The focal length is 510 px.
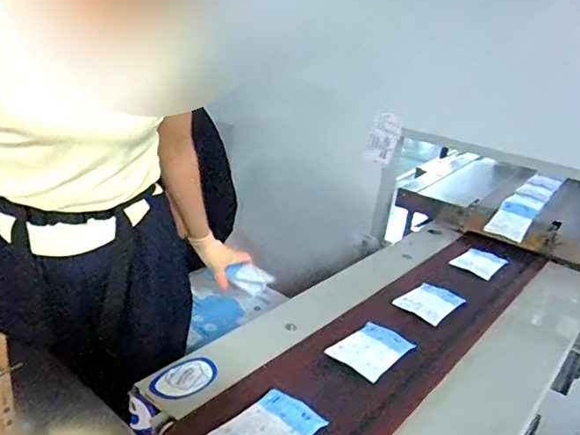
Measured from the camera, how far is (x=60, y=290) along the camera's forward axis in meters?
0.788

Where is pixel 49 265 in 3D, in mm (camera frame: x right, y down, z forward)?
(-379, 75, 780)

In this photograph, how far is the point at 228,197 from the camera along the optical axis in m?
1.677

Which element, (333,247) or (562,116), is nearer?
(562,116)

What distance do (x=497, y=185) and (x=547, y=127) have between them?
610 millimetres

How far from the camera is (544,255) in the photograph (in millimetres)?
1291

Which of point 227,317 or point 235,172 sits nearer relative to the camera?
point 227,317

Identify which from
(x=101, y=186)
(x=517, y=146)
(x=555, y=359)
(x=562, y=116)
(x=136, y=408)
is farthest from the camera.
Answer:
(x=555, y=359)

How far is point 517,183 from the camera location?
5.371 ft

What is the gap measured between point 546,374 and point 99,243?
126.6 centimetres

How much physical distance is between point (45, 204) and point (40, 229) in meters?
0.048

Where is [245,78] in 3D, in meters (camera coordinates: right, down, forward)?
(-0.126, -0.389, 1.423)

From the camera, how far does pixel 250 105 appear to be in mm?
1476

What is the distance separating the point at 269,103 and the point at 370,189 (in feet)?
1.269

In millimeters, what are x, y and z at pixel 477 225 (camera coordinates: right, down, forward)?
(503, 23, 1395)

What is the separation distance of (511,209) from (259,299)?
0.687 meters

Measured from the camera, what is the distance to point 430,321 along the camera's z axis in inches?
36.70

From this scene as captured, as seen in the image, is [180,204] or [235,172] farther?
[235,172]

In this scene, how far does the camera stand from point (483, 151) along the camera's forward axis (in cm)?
135.9

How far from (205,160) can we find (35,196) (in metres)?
0.914

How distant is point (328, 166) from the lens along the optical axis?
1.507 metres

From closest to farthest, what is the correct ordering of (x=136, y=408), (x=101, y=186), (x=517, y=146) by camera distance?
(x=136, y=408) → (x=101, y=186) → (x=517, y=146)

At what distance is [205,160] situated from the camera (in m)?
1.633
